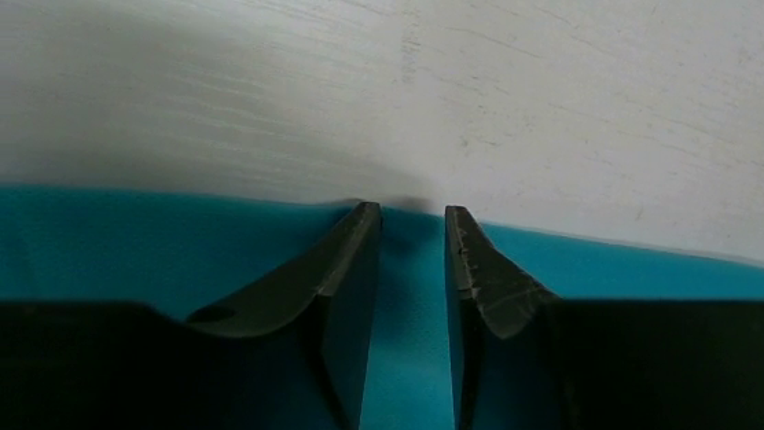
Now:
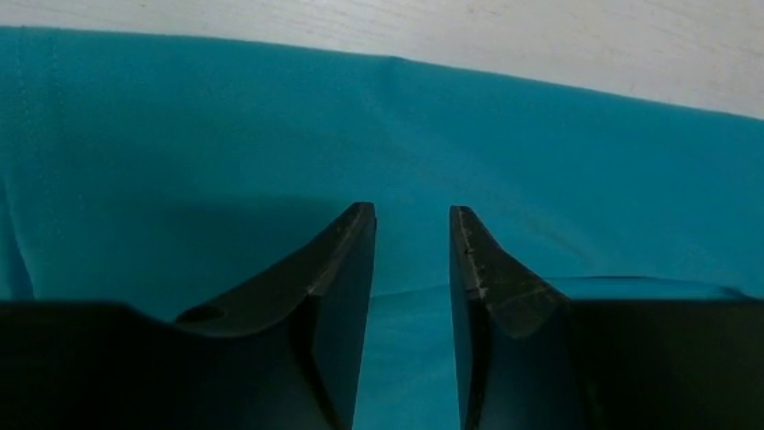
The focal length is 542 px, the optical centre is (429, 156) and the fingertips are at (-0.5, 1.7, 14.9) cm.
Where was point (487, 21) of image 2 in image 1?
[483, 154]
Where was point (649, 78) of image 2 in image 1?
[658, 204]
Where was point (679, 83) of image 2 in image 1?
[689, 206]
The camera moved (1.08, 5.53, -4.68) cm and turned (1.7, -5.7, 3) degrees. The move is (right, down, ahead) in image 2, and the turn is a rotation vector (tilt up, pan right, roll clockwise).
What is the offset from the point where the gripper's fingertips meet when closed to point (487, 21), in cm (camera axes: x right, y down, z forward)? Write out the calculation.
Same point in image 1: (483, 154)
Lens distortion: small
With the camera's turn undone = (483, 154) rotated by (-1.7, 5.7, -3) degrees = (538, 166)
Disparity in y = 166 − 21 = 145 px
Pixels from centre = 166 − 156 = 10 px
Depth = (focal length × move down − pixels from centre × move ahead) ÷ disparity = (542 × 5.53 − 10 × (-4.68)) ÷ 145 = (2997.26 − (-46.8)) ÷ 145 = 3044.06 ÷ 145 = 21.0 cm
Right of the camera = (x − centre x) × depth ÷ focal length = (487 − 429) × 21.0 ÷ 542 = 2.2 cm
Down from the camera = (y − centre y) × depth ÷ focal length = (21 − 156) × 21.0 ÷ 542 = -5.2 cm
From the fingertips = (right, down, depth) − fingertips = (2.2, -5.2, 21.0) − (-0.5, 1.7, 14.9) = (2.7, -6.9, 6.1) cm
Would the fingertips close on that exact spot? no
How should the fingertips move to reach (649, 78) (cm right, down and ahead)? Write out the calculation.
Same point in image 1: (658, 204)
Lens distortion: small
With the camera's turn undone = (658, 204) rotated by (-1.7, 5.7, -3) degrees = (728, 209)
Disparity in y = 209 − 78 = 131 px
Pixels from centre = 209 − 156 = 53 px
Depth = (focal length × move down − pixels from centre × move ahead) ÷ disparity = (542 × 5.53 − 53 × (-4.68)) ÷ 131 = (2997.26 − (-248.04)) ÷ 131 = 3245.3 ÷ 131 = 24.8 cm
Right of the camera = (x − centre x) × depth ÷ focal length = (649 − 429) × 24.8 ÷ 542 = 10.1 cm
Down from the camera = (y − centre y) × depth ÷ focal length = (78 − 156) × 24.8 ÷ 542 = -3.6 cm
From the fingertips = (right, down, depth) − fingertips = (10.1, -3.6, 24.8) − (-0.5, 1.7, 14.9) = (10.6, -5.3, 9.9) cm
Would the fingertips close on that exact spot? no
